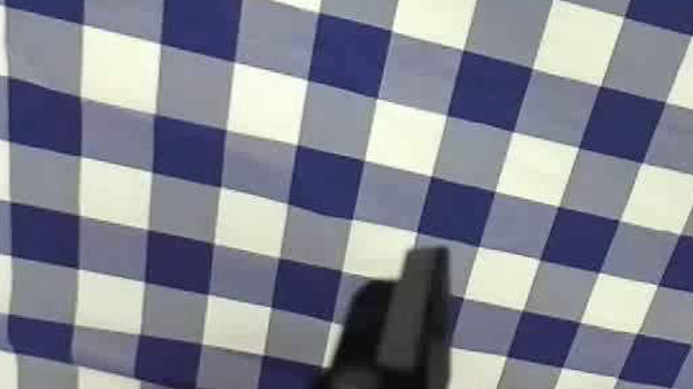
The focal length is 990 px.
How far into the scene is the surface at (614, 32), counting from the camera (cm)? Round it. approximately 52 cm
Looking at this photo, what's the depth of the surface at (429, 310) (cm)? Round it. approximately 14 cm
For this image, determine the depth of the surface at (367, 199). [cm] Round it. approximately 61 cm
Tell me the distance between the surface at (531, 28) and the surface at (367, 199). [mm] approximately 150 mm
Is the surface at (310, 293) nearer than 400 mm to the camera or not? no
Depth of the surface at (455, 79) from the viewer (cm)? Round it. approximately 55 cm
